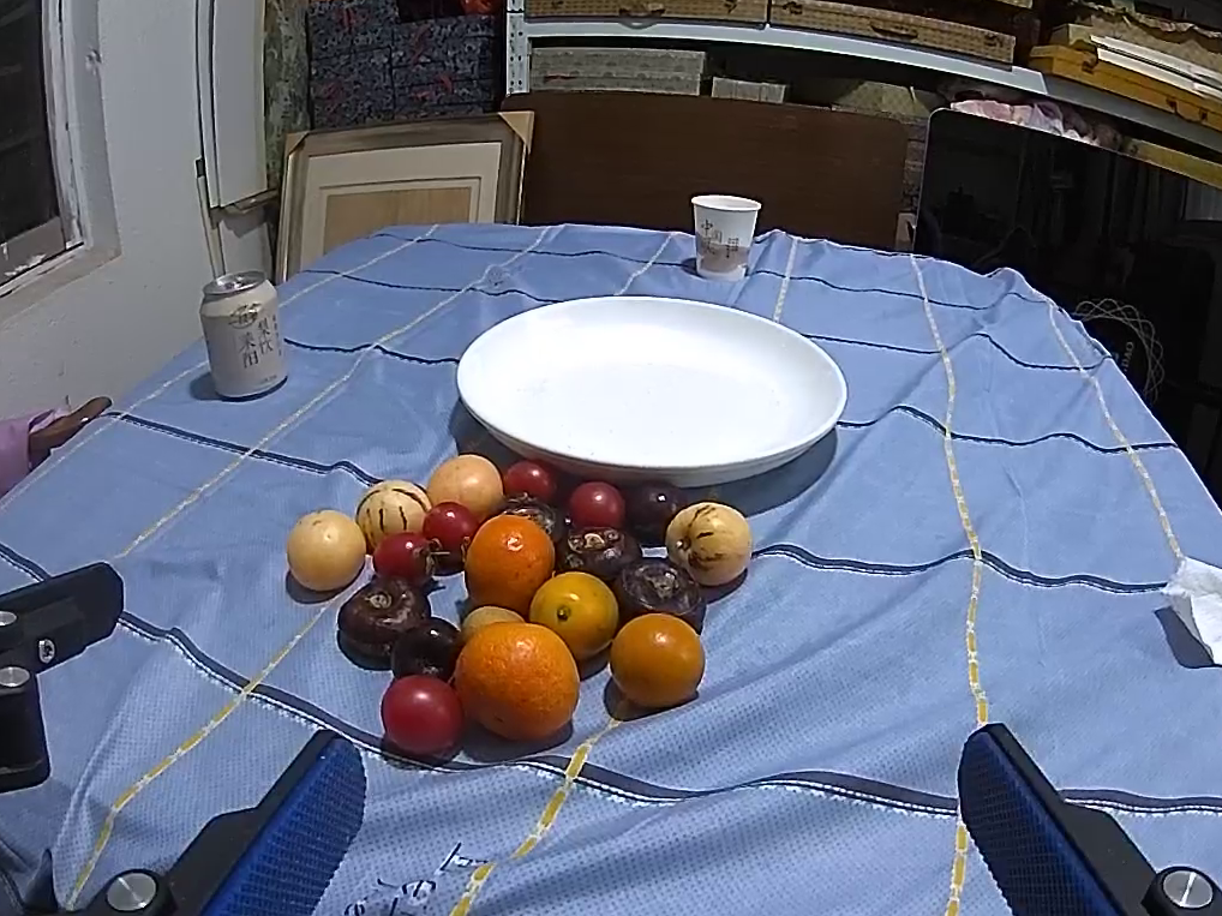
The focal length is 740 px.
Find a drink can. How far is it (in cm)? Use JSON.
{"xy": [245, 336], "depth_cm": 48.1}
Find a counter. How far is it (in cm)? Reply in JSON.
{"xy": [903, 670], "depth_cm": 31.7}
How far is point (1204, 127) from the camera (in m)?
1.158
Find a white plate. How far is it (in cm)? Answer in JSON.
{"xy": [651, 394], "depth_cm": 51.2}
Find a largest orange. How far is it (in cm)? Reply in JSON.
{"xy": [519, 678], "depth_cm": 26.1}
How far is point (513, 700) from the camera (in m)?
0.260
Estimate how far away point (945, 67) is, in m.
1.275
